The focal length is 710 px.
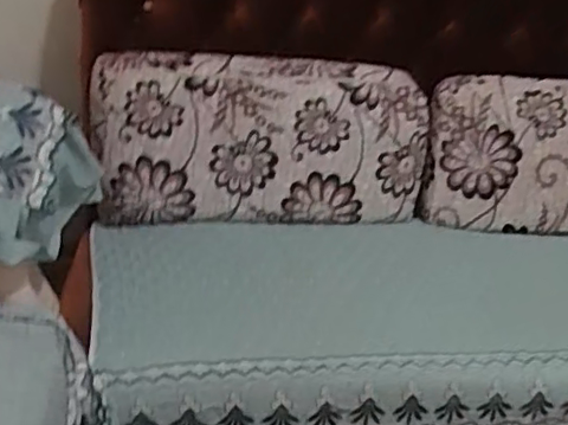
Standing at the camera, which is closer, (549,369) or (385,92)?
(549,369)

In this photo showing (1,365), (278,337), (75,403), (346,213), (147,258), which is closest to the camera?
(1,365)

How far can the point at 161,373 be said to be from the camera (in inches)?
43.24

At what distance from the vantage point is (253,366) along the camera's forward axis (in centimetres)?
112.2

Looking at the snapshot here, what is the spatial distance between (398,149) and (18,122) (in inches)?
30.75

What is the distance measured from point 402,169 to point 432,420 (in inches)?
22.31

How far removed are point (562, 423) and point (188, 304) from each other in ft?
2.215

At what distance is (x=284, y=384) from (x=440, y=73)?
2.995ft

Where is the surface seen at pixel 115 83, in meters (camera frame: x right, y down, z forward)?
(-0.339, -0.259, 1.440)

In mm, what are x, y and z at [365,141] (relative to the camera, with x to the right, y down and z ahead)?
(171, -149, 1513)

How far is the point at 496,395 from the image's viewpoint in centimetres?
118.3

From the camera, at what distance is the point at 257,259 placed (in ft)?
4.445

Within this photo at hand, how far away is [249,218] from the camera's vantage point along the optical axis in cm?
153.6

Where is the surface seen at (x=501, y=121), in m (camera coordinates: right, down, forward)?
(0.467, -0.195, 1.547)

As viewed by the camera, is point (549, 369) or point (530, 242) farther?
point (530, 242)

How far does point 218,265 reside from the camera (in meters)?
1.334

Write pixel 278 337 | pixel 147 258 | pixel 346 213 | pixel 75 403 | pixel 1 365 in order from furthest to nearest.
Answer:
pixel 346 213 → pixel 147 258 → pixel 278 337 → pixel 75 403 → pixel 1 365

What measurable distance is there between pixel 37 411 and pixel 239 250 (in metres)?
0.569

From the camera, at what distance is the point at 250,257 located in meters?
1.367

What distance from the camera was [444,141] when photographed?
1554 millimetres

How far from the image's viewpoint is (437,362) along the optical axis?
3.863ft

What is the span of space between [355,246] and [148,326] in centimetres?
51.0

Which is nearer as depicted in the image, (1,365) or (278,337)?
(1,365)
